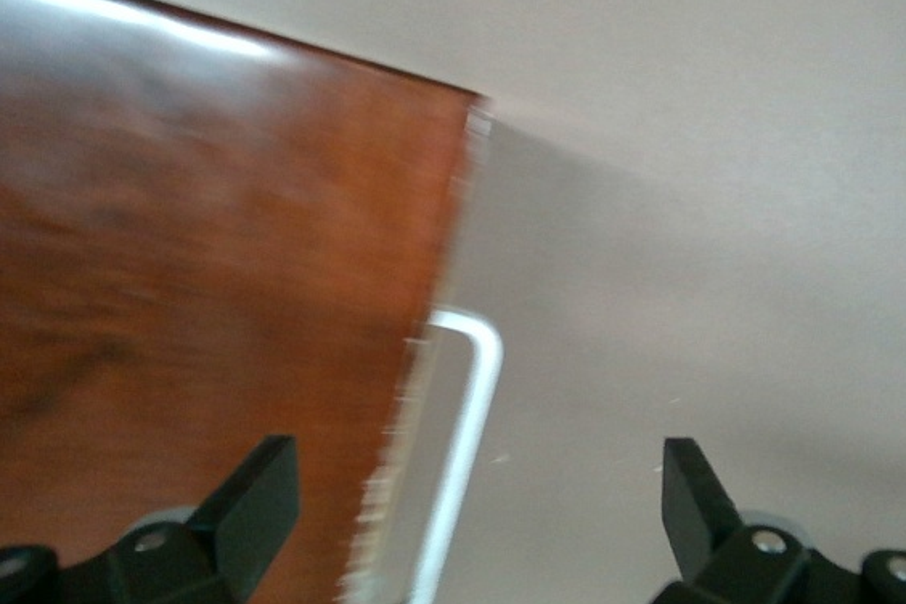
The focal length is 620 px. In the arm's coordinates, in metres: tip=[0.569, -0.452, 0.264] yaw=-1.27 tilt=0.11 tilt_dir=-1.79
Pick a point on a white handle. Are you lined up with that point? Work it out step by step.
White handle: at (461, 453)
Going straight down, the gripper lands at: (466, 269)
Gap right in the image ≈ -0.008 m
Gap up in the image ≈ -0.138 m
Image right, in the arm's axes = (cos(yaw), sin(yaw)) = (cos(-1.27), sin(-1.27)) = (0.296, -0.955)
Image up, in the arm's axes = (-sin(yaw), cos(yaw)) = (0.955, 0.296)
Move = gap right * image right + gap up * image up = -0.008 * (0.296, -0.955) + (-0.138) * (0.955, 0.296) = (-0.134, -0.033) m
New position = tip + move = (0.569, -0.452) + (-0.134, -0.033) = (0.435, -0.485) m
Distance to move = sqrt((-0.134)^2 + (-0.033)^2) = 0.138 m
Lined up (within 0.02 m)? 0.138 >= 0.02, so no
